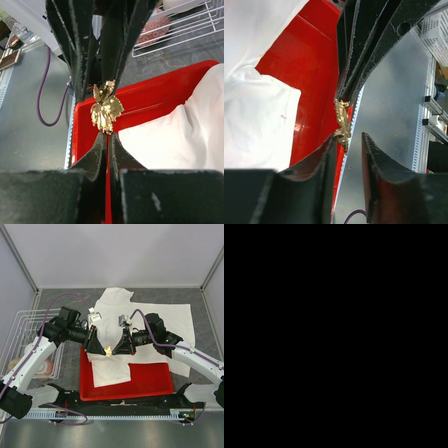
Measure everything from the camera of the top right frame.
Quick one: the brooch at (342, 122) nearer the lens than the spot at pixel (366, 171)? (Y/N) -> N
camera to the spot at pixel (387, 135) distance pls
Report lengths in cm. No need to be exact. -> 60 cm
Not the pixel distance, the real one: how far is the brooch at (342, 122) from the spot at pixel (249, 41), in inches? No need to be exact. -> 11 in
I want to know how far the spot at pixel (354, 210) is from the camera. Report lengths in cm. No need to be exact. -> 47 cm
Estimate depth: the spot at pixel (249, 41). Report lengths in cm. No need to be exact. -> 33 cm
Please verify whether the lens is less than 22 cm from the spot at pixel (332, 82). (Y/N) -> N
